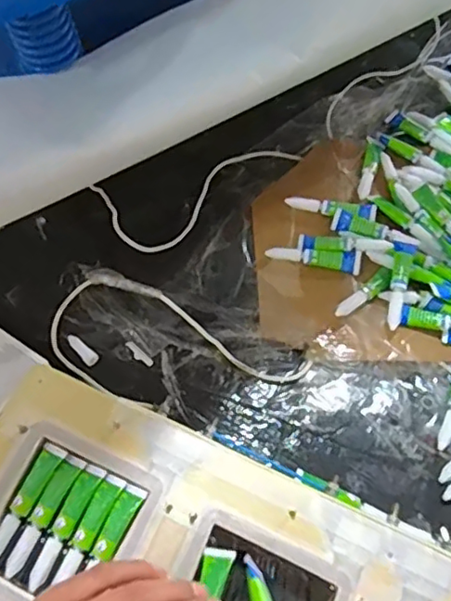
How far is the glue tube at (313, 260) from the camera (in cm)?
53.3
